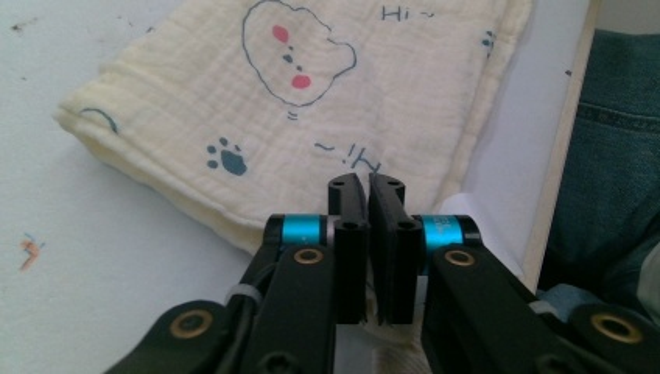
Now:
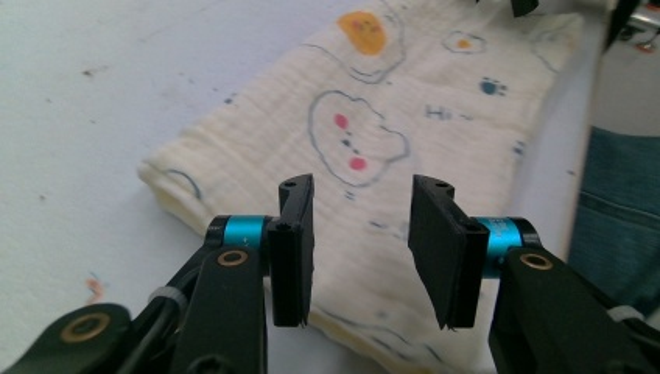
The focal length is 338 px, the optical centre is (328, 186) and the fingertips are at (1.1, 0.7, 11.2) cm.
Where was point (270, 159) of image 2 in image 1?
[198, 79]
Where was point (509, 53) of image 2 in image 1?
out of view
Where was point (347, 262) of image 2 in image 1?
[291, 188]
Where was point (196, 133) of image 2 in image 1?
[114, 66]
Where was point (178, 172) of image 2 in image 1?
[91, 109]
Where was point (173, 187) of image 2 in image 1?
[90, 128]
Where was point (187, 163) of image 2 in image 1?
[101, 98]
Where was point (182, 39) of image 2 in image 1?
out of view
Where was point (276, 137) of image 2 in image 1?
[203, 55]
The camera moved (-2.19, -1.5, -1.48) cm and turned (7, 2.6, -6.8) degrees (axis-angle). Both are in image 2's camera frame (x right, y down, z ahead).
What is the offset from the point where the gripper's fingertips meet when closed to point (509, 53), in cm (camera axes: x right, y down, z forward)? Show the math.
In image 1: out of view, so can't triangulate
Depth by eye ≈ 24.4 cm
Right of the camera ≈ 13.2 cm
Down from the camera ≈ -9.7 cm
From the fingertips = (right, down, depth) − fingertips = (13.2, -9.7, 24.4) − (1.1, 0.7, 11.2) = (12.1, -10.4, 13.2) cm
Would the fingertips close on that exact spot? no
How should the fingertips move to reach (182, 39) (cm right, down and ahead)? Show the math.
In image 1: out of view, so can't triangulate
Depth by eye ≈ 22.8 cm
Right of the camera = (x − centre x) × depth / focal length = (182 − 328) × 22.8 / 338 = -9.8 cm
Down from the camera = (y − centre y) × depth / focal length = (39 − 186) × 22.8 / 338 = -9.9 cm
From the fingertips = (right, down, depth) − fingertips = (-9.8, -9.9, 22.8) − (1.1, 0.7, 11.2) = (-10.9, -10.6, 11.6) cm
Would the fingertips close on that exact spot? no
